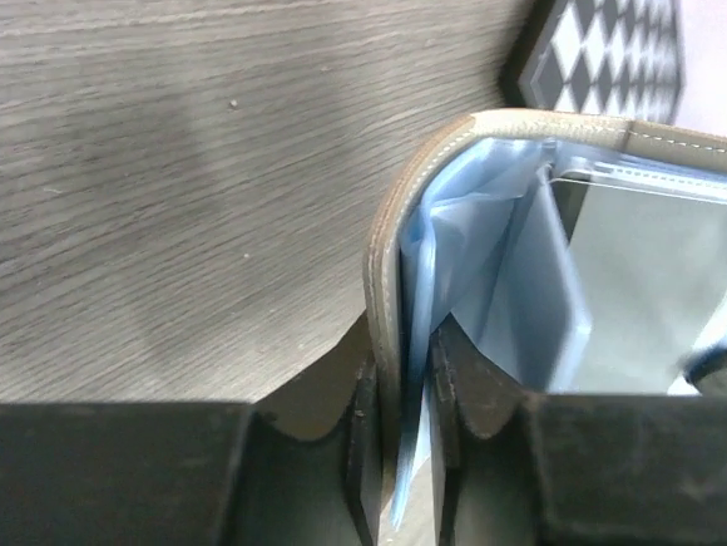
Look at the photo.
The wallet at (x=597, y=298) within 80 mm of the fingers' ends?
Yep

